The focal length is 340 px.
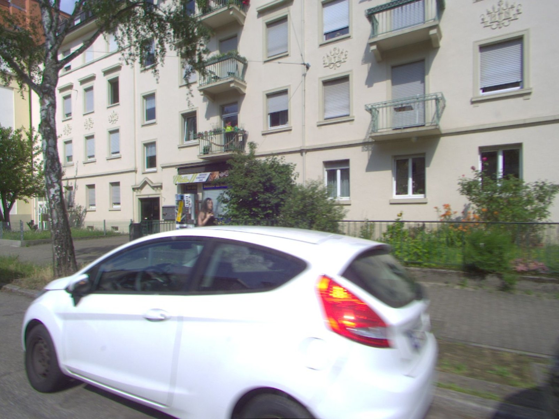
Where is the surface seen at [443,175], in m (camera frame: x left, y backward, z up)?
(-5.68, -11.94, 1.14)

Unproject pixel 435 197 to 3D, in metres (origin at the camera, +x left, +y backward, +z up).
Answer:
(-5.46, -12.06, 0.41)

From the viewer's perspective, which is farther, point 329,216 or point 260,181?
point 260,181

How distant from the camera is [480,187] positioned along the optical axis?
10.0 m

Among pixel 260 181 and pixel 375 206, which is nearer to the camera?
pixel 260 181

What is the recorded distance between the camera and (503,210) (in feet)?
33.3

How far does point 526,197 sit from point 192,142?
49.8 ft

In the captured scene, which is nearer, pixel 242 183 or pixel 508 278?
pixel 508 278

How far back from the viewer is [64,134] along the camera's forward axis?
25.7 metres

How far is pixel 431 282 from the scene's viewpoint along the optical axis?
6.57 m

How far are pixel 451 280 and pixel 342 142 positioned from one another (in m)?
8.50

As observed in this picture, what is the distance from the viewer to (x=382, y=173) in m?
13.0

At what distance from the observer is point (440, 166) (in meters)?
12.0

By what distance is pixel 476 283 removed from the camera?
20.3 feet

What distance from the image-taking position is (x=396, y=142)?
1276 cm

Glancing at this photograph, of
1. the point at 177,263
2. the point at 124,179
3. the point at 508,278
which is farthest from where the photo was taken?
the point at 124,179

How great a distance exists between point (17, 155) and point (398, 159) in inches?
908

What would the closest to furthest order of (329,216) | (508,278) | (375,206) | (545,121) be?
(508,278)
(329,216)
(545,121)
(375,206)

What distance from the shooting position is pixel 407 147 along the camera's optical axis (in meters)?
12.5

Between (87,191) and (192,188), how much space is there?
1029 cm

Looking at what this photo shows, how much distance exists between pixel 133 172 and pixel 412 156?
53.5 feet

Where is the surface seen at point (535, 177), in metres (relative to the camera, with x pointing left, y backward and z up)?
(-7.88, -10.57, 0.93)

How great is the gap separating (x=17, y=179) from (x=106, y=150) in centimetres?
523
